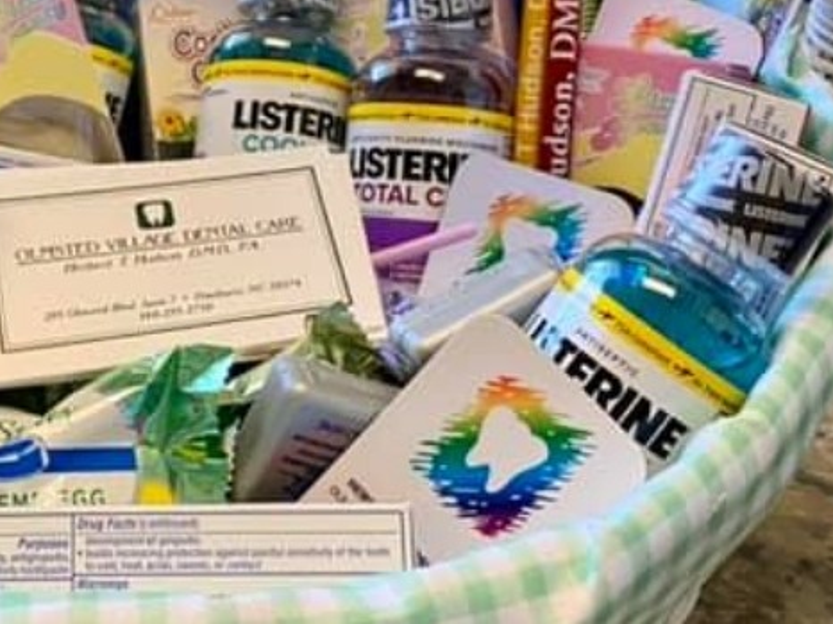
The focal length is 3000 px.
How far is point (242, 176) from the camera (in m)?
0.72
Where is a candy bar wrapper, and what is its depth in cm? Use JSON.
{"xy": [83, 442], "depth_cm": 65.2}
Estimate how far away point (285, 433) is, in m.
0.64
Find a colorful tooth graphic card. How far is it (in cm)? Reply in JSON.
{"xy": [487, 449], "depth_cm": 62.9}
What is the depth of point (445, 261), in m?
0.72
